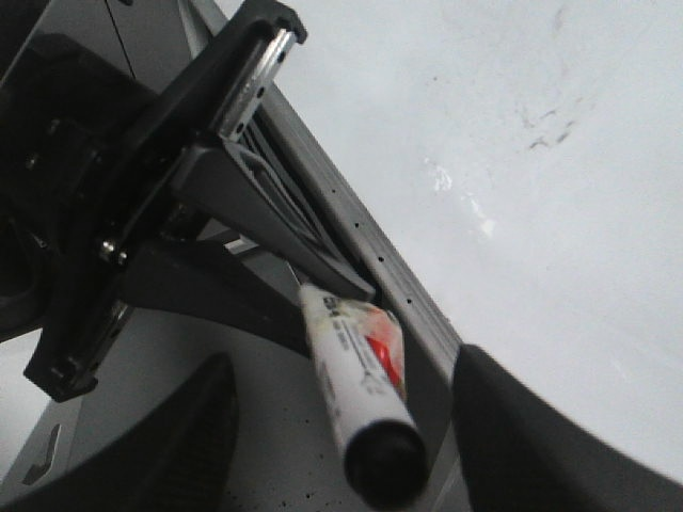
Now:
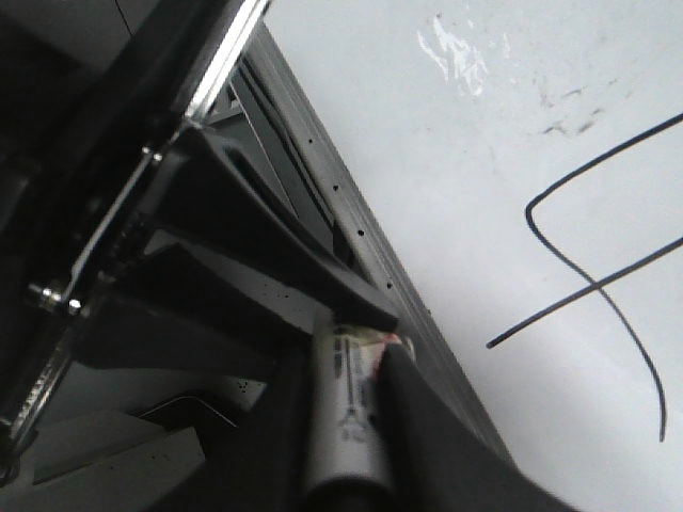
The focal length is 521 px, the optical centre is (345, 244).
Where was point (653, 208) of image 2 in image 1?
[629, 189]
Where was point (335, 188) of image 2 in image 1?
[356, 225]
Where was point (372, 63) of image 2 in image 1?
[384, 123]
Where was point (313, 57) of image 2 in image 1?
[335, 128]
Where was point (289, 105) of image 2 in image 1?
[315, 167]
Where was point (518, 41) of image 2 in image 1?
[500, 85]
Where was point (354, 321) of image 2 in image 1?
moved
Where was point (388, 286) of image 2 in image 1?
[408, 301]
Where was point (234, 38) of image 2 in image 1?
moved
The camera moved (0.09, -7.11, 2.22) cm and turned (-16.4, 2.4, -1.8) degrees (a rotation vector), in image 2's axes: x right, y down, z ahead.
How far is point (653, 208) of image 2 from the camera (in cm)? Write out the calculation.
Match in image 1: (629, 189)
Lens distortion: small
With the camera's turn undone = (629, 189) rotated by (16.4, -2.4, 1.8) degrees = (624, 42)
Disparity in y = 42 - 208 = -166 px
Pixels from centre = 42 - 244 = -202 px
Depth = (focal length * move down - pixels from centre * move ahead) / disparity = (521 * (-7.11) - (-202) * 2.22) / (-166) = (-3704.31 - (-448.44)) / (-166) = -3255.87 / (-166) = 19.6 cm
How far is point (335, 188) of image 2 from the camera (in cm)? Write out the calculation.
Match in image 1: (356, 225)
Lens distortion: small
With the camera's turn undone = (356, 225) rotated by (16.4, -2.4, 1.8) degrees = (337, 70)
Disparity in y = 70 - 188 = -118 px
Pixels from centre = 70 - 244 = -174 px
Depth = (focal length * move down - pixels from centre * move ahead) / disparity = (521 * (-7.11) - (-174) * 2.22) / (-118) = (-3704.31 - (-386.28)) / (-118) = -3318.03 / (-118) = 28.1 cm
